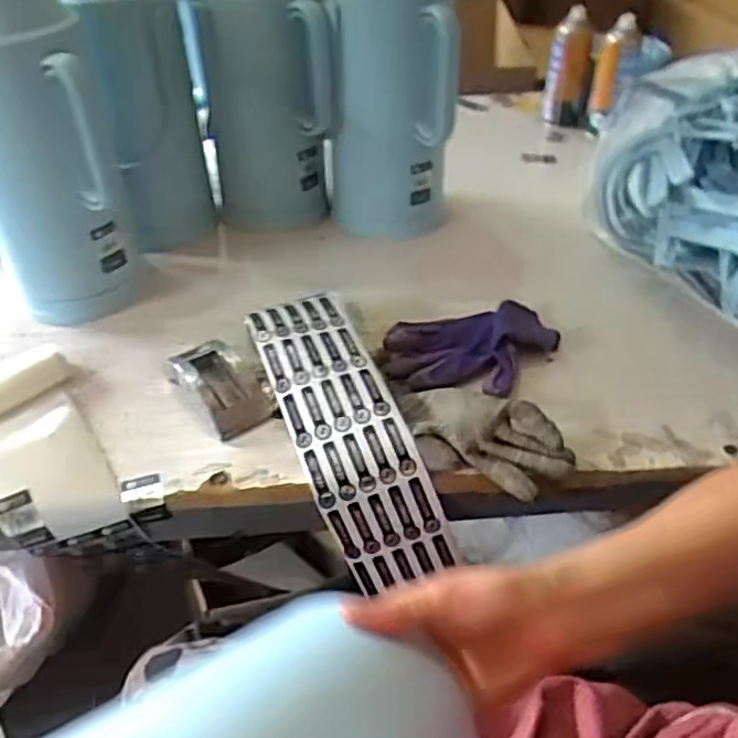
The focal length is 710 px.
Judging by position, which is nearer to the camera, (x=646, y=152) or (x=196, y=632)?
(x=196, y=632)

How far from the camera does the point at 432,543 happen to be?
24.47 inches

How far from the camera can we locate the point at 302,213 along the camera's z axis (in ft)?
3.170

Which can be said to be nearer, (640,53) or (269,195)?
(269,195)

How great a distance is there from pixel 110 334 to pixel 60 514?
24.7 centimetres

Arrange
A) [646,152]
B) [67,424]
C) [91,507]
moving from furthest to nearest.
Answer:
1. [646,152]
2. [67,424]
3. [91,507]

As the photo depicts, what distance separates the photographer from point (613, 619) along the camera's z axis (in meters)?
0.417

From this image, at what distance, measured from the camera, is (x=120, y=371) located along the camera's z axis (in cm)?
72.2

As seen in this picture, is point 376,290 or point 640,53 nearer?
point 376,290

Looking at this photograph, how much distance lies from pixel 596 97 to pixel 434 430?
2.556 feet

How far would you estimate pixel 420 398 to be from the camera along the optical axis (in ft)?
2.155

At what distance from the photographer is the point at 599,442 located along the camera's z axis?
636mm

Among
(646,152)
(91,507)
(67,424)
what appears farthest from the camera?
(646,152)

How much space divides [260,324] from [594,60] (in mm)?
817

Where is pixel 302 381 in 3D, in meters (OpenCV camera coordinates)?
(-0.061, 0.011, 0.646)

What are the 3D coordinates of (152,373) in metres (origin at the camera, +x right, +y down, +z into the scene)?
(-0.222, 0.005, 0.720)

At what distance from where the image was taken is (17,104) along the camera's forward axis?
2.210ft

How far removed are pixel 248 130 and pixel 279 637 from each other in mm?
629

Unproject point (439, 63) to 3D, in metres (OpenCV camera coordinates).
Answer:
(0.082, -0.355, 0.821)

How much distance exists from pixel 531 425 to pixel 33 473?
424 millimetres

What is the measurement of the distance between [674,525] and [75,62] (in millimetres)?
634

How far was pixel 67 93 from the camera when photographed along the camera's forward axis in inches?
26.58

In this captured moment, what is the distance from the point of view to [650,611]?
423 millimetres
